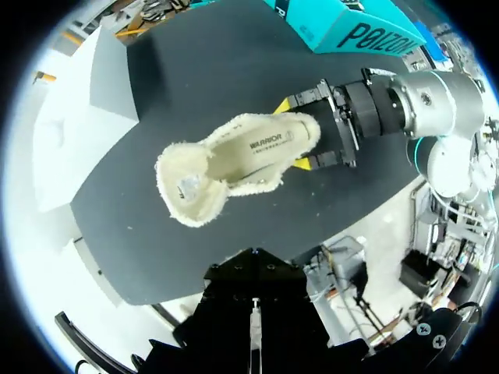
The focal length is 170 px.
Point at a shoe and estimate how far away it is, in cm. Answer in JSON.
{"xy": [245, 157], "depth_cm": 25.5}
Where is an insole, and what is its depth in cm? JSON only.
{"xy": [270, 144], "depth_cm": 25.4}
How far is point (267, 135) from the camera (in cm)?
25.1
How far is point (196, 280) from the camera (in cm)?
30.8
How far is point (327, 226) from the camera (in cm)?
30.6
